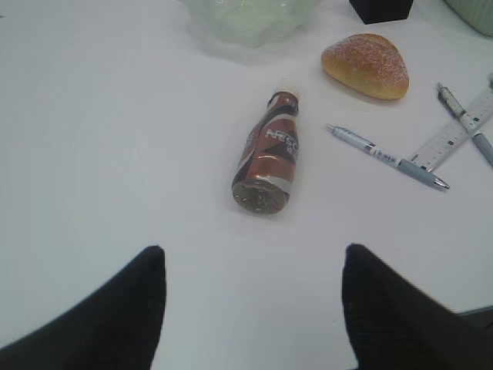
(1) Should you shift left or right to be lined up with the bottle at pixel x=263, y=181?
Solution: Right, as far as I can tell.
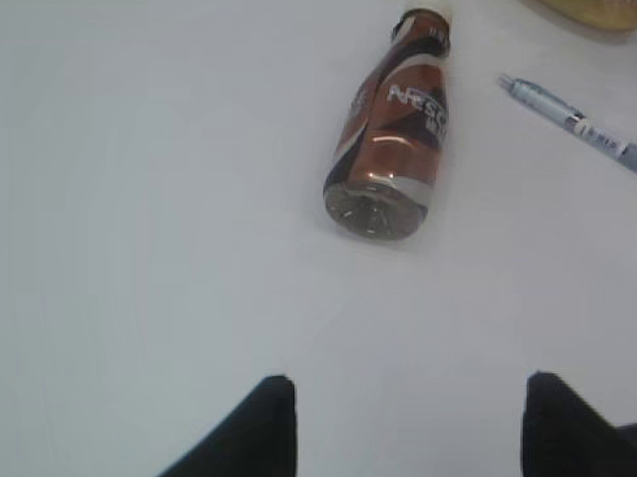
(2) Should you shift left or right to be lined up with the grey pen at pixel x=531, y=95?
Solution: Right, as far as I can tell.
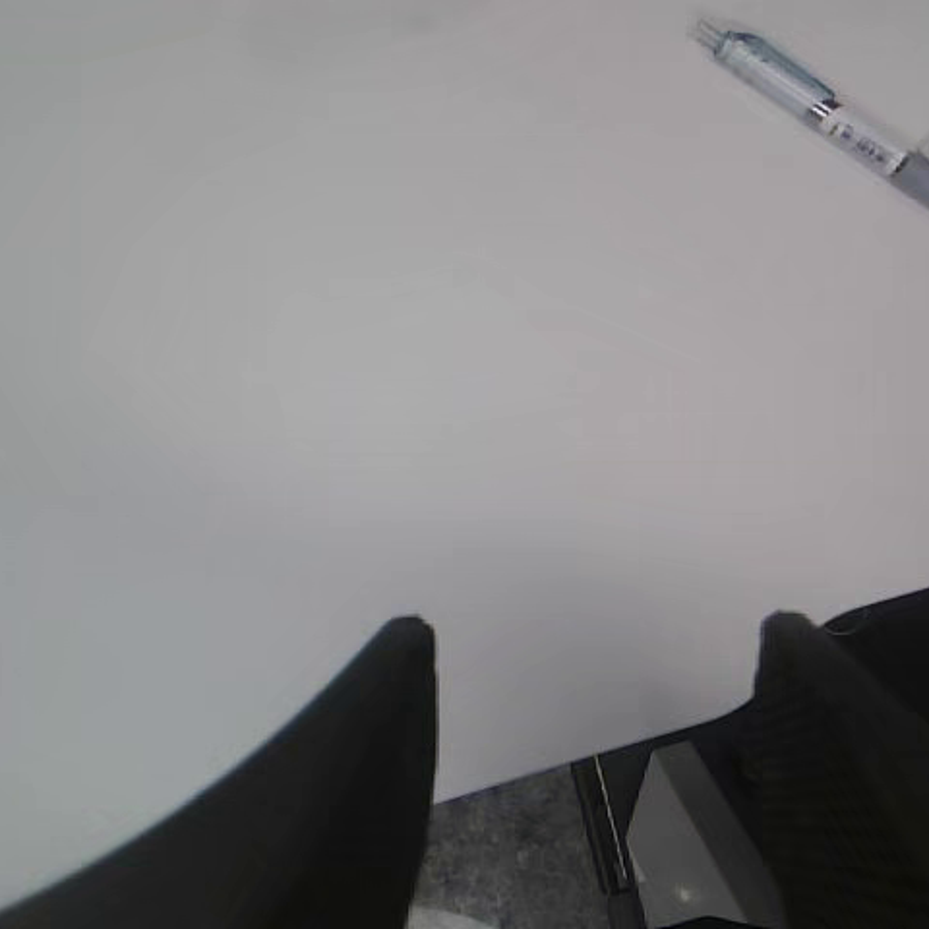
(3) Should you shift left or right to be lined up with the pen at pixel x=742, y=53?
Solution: Right, as far as I can tell.
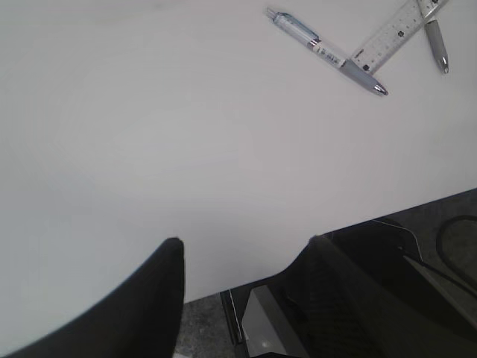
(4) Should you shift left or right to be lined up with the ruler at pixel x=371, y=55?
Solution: Right, as far as I can tell.
